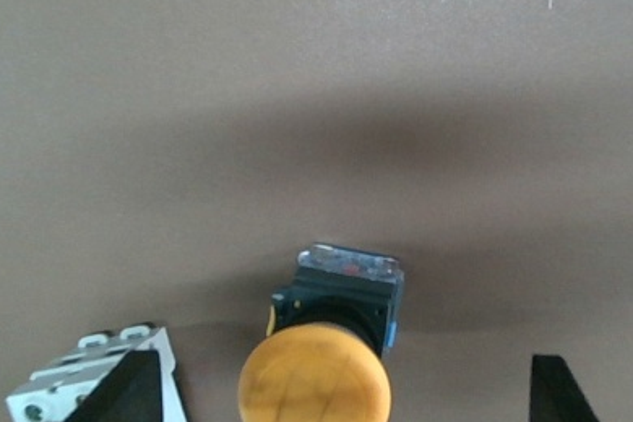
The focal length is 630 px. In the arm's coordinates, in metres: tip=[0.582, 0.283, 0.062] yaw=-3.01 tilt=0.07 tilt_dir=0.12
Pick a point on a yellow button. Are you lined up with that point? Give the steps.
Yellow button: pixel (312, 395)
Going straight down, the gripper lands at: (352, 370)
Error right in the image ≈ -0.008 m
Error up in the image ≈ 0.000 m
Image right, in the arm's axes = (cos(yaw), sin(yaw)) = (cos(-3.01), sin(-3.01)) = (-0.991, -0.131)
Image up, in the arm's axes = (-sin(yaw), cos(yaw)) = (0.131, -0.991)
Move = error right * image right + error up * image up = -0.008 * (-0.991, -0.131) + 0.000 * (0.131, -0.991) = (0.008, 0.001) m
Target = tip + move = (0.582, 0.283) + (0.008, 0.001) = (0.590, 0.284) m
Length of the move = sqrt(0.008^2 + 0.001^2) = 0.008 m
Lined up (within 0.02 m)? 0.008 < 0.02, so yes
